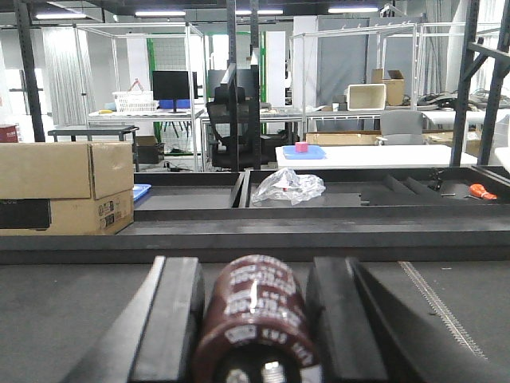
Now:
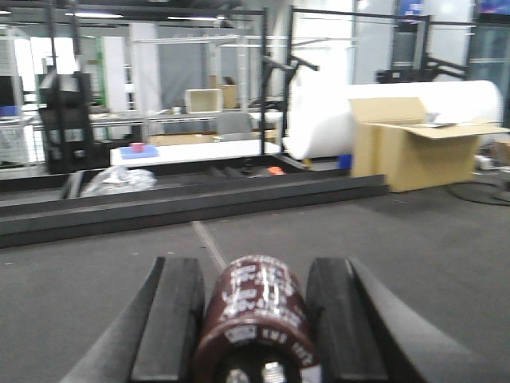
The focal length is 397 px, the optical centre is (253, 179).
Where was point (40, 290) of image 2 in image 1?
hidden
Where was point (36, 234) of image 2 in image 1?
[216, 247]
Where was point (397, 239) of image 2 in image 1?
out of view
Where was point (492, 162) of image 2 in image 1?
out of view
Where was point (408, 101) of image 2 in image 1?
out of view
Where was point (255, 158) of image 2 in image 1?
[446, 170]
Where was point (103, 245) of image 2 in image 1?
hidden
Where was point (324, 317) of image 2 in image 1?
on the gripper
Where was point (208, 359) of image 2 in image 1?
on the gripper
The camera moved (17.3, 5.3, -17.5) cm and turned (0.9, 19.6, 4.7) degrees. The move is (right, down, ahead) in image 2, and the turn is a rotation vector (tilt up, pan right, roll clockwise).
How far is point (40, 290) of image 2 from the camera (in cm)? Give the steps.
In image 1: hidden, so can't triangulate
Estimated depth ≈ 85.0 cm
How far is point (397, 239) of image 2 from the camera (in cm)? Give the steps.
In image 1: out of view, so can't triangulate
Estimated depth ≈ 105.4 cm
